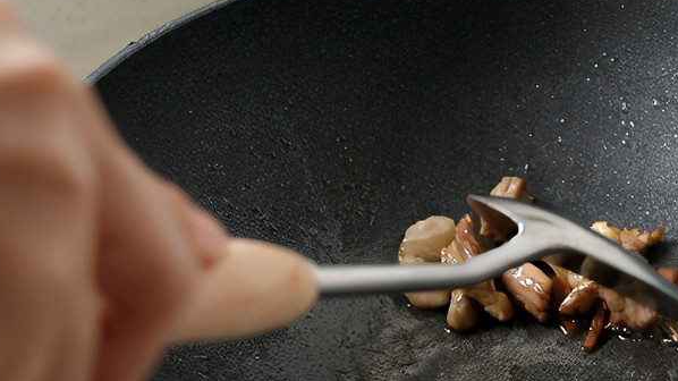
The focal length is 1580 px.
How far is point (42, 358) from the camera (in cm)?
36.9
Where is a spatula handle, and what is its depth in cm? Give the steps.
Pixel: (248, 294)
Opposite edges: (171, 333), (311, 263)
Apparent span = √((311 - 171)² + (333 - 263)²) = 157 px
Actual span ≈ 4.2 cm
Depth = focal length × actual span / apparent span = 1580 × 4.2 / 157 = 42.3 cm
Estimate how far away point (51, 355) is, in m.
0.370
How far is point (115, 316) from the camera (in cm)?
39.1
